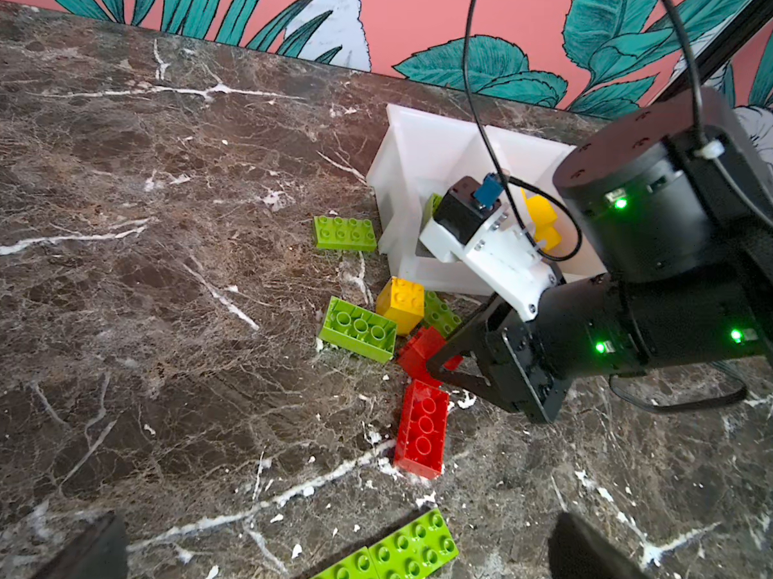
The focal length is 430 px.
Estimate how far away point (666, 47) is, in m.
0.731
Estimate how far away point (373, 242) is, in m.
0.444
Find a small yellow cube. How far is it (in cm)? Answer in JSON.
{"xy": [399, 305], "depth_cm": 37.5}
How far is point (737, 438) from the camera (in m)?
0.470
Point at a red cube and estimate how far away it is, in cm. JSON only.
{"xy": [425, 409], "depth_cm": 35.8}
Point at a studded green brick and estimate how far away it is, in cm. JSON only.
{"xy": [356, 329], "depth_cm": 37.7}
